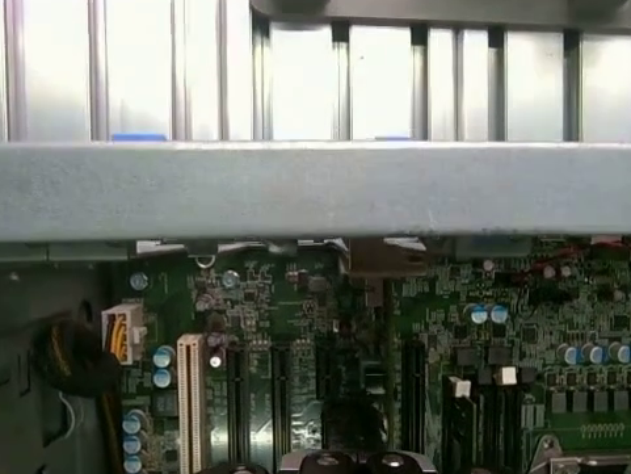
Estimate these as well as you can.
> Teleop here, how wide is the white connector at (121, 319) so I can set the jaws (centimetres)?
1.8cm
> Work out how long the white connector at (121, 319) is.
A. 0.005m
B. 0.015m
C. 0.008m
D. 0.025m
D.
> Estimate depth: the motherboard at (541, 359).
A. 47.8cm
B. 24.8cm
B.
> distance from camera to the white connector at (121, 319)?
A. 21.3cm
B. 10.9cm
A.
